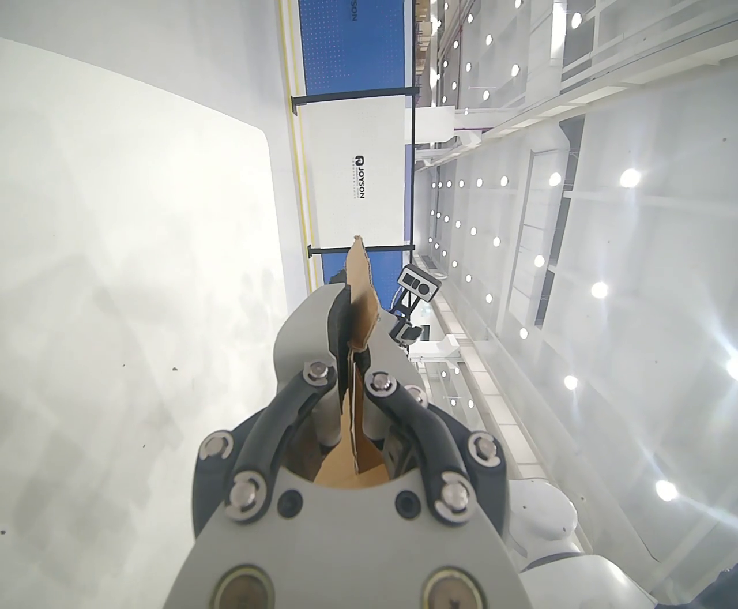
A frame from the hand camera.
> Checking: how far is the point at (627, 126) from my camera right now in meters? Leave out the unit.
3.46
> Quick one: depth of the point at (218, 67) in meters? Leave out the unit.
1.32
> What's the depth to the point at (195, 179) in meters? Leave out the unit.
0.31
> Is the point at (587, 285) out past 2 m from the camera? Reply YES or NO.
YES.
